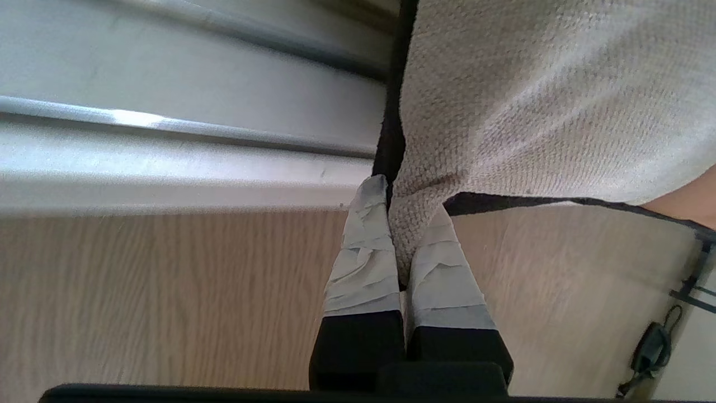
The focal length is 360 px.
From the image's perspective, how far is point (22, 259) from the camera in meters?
0.194

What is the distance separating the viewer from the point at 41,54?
0.406ft

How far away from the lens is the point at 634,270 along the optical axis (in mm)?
1101

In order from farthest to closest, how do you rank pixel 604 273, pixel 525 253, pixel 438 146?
pixel 604 273 → pixel 525 253 → pixel 438 146

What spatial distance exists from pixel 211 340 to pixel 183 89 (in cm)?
19.7

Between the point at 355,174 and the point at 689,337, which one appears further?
the point at 689,337

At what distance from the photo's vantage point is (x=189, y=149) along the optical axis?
162 millimetres

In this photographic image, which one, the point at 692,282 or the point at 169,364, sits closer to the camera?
the point at 169,364

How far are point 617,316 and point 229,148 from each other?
1368 millimetres

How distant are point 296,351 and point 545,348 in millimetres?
661

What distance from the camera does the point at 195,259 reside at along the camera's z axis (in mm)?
251

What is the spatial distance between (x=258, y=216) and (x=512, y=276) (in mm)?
449

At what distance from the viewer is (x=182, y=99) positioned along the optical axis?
0.502 ft

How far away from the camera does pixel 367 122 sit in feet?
0.686

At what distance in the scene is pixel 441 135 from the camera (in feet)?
0.353

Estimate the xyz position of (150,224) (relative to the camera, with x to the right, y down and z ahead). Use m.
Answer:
(-0.129, 0.011, 0.227)

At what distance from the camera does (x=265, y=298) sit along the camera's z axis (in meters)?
0.296

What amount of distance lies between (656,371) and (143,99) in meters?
2.215

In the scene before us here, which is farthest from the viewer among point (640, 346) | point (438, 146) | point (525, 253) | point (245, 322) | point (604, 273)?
point (640, 346)

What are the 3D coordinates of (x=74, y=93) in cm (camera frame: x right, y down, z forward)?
(-10.2, -4.1, 13.1)

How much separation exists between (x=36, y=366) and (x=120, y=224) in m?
0.092

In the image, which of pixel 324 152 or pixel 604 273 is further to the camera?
pixel 604 273

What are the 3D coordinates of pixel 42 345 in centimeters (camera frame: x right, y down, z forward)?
(-18.1, 7.9, 20.9)
